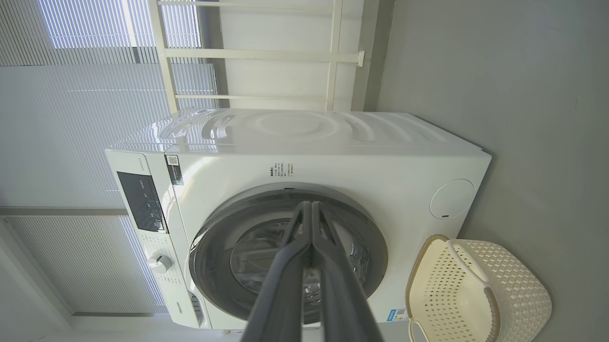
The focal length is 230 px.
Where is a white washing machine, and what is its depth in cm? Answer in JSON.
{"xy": [219, 169], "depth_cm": 44.7}
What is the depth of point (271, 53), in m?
1.106
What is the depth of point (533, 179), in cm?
41.8
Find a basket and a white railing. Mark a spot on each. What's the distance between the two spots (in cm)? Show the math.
Basket: at (476, 296), depth ≈ 55.7 cm
White railing: at (333, 57), depth ≈ 112.3 cm
Difference across the image ≈ 89.9 cm
Depth difference = 112.3 - 55.7 = 56.6 cm
Straight-line distance = √(difference across the image² + depth difference²) = √(89.9² + 56.6²) = 106.2 cm
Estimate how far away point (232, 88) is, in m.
1.183
